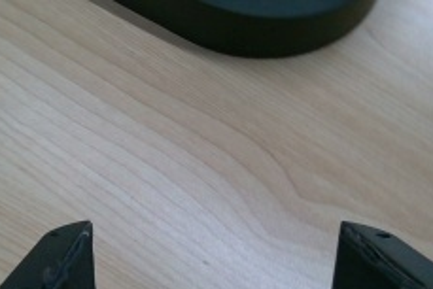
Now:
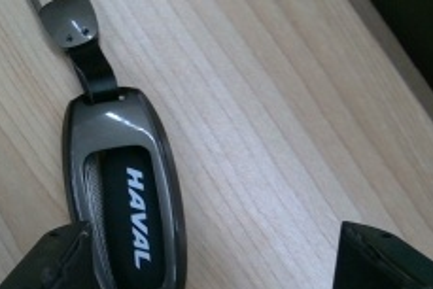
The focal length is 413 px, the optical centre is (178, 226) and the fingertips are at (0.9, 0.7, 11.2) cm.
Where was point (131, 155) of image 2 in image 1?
out of view
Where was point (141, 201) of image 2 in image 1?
out of view
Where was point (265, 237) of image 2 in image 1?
[30, 138]
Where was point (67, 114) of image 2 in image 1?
out of view
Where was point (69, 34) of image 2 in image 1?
out of view
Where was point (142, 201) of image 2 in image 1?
out of view
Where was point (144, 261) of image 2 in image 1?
out of view
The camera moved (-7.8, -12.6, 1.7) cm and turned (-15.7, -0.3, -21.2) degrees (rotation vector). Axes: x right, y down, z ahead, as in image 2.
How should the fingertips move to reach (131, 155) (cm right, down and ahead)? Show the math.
In image 1: out of view, so can't triangulate
Estimated depth ≈ 14.9 cm
Right of the camera = (x − centre x) × depth ÷ focal length = (131 − 178) × 14.9 ÷ 413 = -1.7 cm
Down from the camera = (y − centre y) × depth ÷ focal length = (155 − 226) × 14.9 ÷ 413 = -2.6 cm
From the fingertips = (right, down, depth) − fingertips = (-1.7, -2.6, 14.9) − (0.9, 0.7, 11.2) = (-2.6, -3.3, 3.7) cm
If I closed now, would that point be between the fingertips? no
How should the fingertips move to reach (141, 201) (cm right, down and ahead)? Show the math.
In image 1: out of view, so can't triangulate
Estimated depth ≈ 15.0 cm
Right of the camera = (x − centre x) × depth ÷ focal length = (141 − 178) × 15.0 ÷ 413 = -1.3 cm
Down from the camera = (y − centre y) × depth ÷ focal length = (201 − 226) × 15.0 ÷ 413 = -0.9 cm
From the fingertips = (right, down, depth) − fingertips = (-1.3, -0.9, 15.0) − (0.9, 0.7, 11.2) = (-2.2, -1.6, 3.8) cm
If I closed now, would that point be between the fingertips? no
